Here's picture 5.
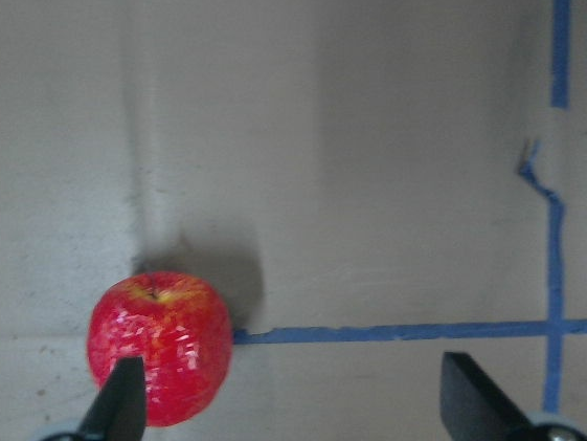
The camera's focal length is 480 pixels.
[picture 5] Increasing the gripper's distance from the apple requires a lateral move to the right.
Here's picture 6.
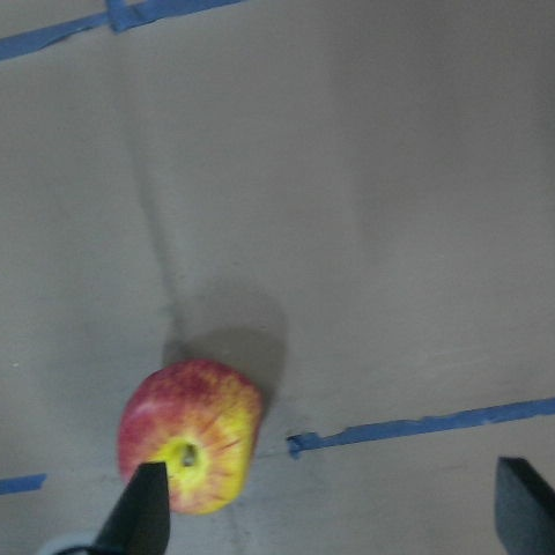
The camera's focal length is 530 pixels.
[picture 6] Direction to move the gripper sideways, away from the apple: right.
